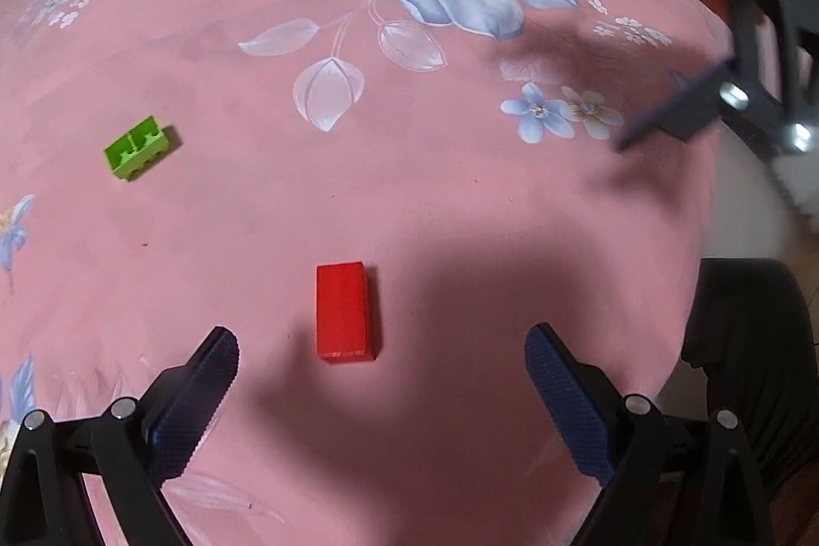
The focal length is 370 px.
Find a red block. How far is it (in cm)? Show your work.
Position in the image: (343, 314)
Edges: (347, 262), (347, 363)
Apparent size = 363 − 262 = 101 px
Physical size ≈ 4.1 cm
Depth = focal length × physical size / apparent size = 370 × 4.1 / 101 = 15.0 cm
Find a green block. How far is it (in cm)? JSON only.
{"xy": [139, 149], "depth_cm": 19.6}
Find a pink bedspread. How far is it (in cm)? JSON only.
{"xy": [441, 203], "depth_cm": 17.6}
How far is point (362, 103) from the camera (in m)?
0.209
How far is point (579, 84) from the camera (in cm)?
20.1
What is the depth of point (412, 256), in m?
0.167
